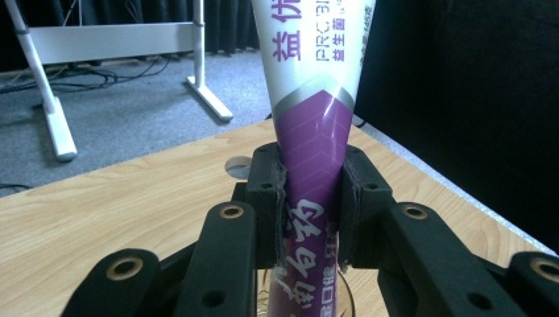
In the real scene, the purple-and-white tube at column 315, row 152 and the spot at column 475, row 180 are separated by 127 cm, point to point.
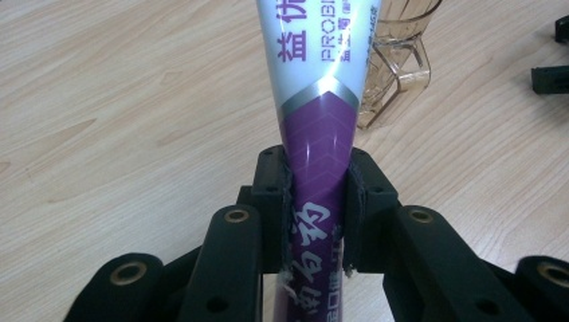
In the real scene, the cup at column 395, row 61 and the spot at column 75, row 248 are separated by 25 cm, point to point.
